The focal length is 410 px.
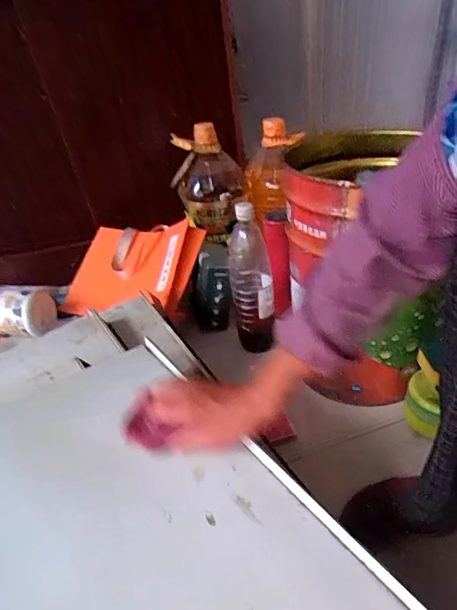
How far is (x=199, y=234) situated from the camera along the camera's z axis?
0.923 metres

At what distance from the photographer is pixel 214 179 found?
1.010 m

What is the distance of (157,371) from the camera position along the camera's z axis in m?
0.554

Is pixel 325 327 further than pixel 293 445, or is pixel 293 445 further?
pixel 293 445

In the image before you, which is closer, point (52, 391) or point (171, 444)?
point (171, 444)

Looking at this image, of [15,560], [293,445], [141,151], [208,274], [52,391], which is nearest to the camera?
[15,560]

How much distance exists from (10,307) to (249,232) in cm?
51.3

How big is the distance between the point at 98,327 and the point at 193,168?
16.76 inches

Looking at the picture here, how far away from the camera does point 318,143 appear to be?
0.739 metres

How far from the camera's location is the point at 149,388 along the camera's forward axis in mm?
480

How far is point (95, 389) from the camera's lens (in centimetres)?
55.6

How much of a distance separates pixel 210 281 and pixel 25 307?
0.385 m

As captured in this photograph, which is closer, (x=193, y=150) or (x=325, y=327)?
(x=325, y=327)

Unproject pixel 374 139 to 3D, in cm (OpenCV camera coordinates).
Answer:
(25.1, -26.1, 74.2)

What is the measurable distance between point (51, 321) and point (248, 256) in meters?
0.461

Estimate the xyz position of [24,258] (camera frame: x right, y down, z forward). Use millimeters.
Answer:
(-507, -86, 1221)

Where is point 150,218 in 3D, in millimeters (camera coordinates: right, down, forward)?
(-193, -202, 1238)

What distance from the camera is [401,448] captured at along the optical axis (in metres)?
0.602

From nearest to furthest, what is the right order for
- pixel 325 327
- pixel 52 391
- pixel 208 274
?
pixel 325 327 < pixel 52 391 < pixel 208 274

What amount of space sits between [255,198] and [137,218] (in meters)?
0.356

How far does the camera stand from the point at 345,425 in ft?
2.114

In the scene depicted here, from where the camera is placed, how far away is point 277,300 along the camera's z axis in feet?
2.625

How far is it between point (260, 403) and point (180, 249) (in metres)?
0.559
